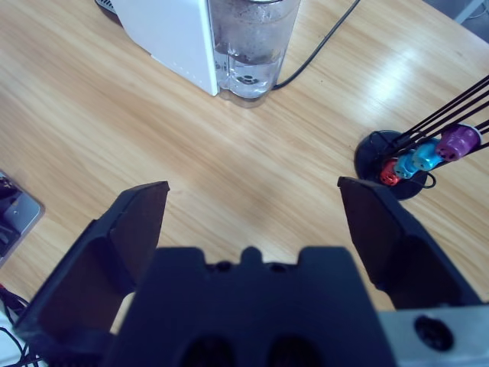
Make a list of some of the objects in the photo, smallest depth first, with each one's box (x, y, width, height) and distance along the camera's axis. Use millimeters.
- purple coffee capsule: [436, 124, 45, 37], 209 mm
- white coffee machine: [111, 0, 189, 102], 252 mm
- black capsule holder: [354, 76, 135, 124], 340 mm

